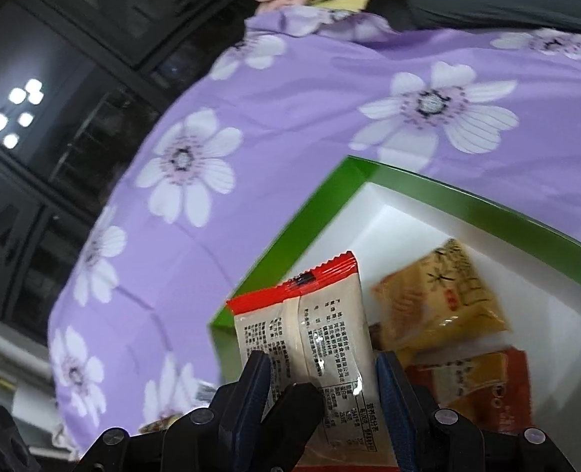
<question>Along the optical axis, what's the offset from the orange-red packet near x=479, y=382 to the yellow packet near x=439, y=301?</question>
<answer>About 3.8 centimetres</answer>
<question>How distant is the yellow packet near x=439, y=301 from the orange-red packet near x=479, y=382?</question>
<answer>About 5.6 centimetres</answer>
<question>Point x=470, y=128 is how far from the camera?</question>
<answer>About 28.4 centimetres</answer>
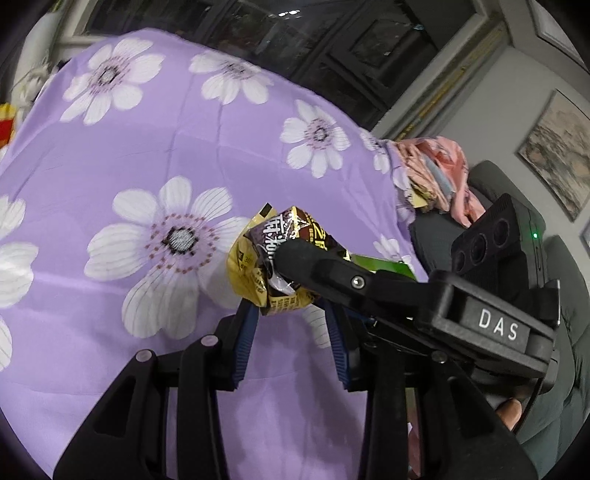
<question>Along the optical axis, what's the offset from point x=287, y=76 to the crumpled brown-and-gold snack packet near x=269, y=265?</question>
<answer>About -90.7 centimetres</answer>
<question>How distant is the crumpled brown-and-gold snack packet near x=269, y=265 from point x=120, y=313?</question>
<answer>About 17.7 centimetres</answer>
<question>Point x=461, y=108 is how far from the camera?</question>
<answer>About 107.3 centimetres</answer>
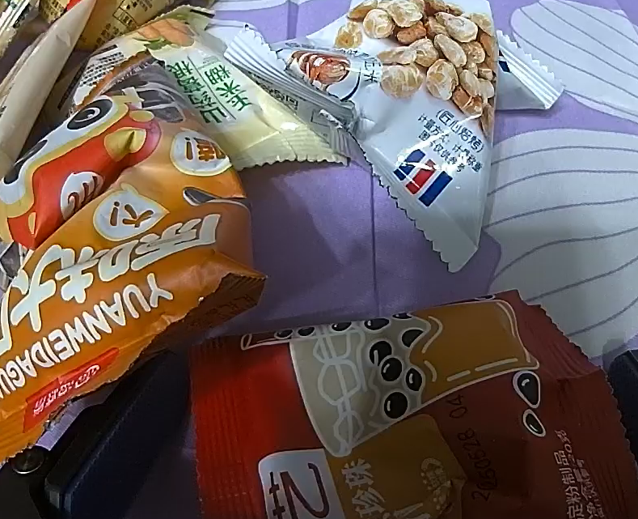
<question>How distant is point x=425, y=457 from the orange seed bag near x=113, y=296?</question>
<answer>About 5.7 centimetres</answer>
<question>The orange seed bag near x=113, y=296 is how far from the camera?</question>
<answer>About 7.2 centimetres</answer>
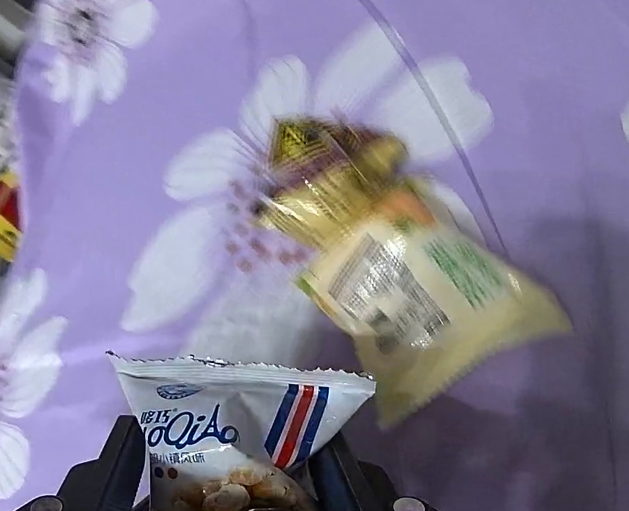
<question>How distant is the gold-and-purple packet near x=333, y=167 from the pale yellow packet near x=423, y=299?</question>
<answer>About 6.2 centimetres</answer>
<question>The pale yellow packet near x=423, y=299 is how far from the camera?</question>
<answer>About 15.1 centimetres</answer>
